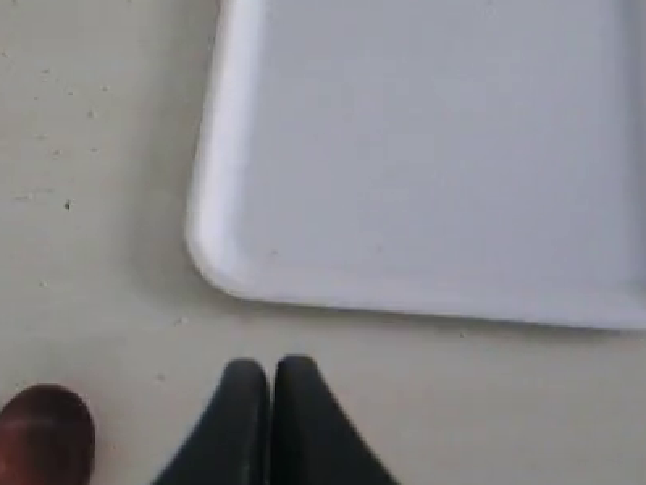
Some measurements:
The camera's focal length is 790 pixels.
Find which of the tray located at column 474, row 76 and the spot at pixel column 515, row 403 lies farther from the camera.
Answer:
tray located at column 474, row 76
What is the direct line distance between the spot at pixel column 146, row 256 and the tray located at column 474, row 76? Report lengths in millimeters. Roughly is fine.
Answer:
162
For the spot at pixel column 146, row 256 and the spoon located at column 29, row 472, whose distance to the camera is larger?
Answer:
spot at pixel column 146, row 256
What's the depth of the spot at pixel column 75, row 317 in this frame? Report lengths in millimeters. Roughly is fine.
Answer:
315
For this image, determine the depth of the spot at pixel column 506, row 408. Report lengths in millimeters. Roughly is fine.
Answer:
291
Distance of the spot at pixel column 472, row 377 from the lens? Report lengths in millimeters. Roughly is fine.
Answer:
296
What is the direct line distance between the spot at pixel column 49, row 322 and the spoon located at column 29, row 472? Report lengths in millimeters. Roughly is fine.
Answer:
65
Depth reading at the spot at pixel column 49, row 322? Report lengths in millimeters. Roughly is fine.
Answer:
314
